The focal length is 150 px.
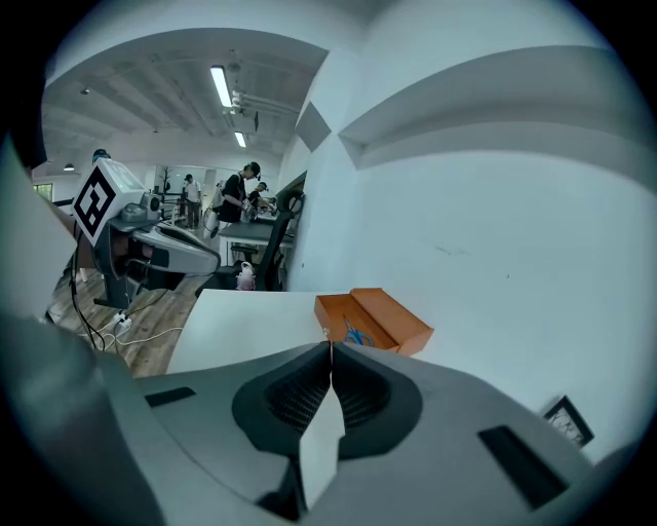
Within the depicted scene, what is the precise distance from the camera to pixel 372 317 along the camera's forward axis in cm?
43.0

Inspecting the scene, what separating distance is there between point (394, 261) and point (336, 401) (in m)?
0.48

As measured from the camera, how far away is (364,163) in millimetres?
762

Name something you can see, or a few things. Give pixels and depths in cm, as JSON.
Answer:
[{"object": "box", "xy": [375, 321], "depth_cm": 41.2}]

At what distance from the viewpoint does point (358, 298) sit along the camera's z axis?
501 millimetres

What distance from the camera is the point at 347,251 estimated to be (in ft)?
2.84

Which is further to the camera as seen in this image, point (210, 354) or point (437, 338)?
point (437, 338)

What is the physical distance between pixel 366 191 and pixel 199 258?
0.78 meters

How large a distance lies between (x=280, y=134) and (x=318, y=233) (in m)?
4.88

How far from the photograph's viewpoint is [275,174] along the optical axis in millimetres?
4535

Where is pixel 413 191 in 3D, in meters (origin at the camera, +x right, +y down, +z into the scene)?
(0.301, -0.257, 0.481)

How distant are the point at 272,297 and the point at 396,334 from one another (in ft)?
1.32

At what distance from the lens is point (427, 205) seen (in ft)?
1.42

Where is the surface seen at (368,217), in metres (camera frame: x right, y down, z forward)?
(0.192, -0.225, 0.719)

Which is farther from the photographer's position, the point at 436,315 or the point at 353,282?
the point at 353,282

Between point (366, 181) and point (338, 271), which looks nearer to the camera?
point (366, 181)

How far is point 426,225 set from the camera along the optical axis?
43.6cm

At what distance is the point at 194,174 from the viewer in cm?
383.5
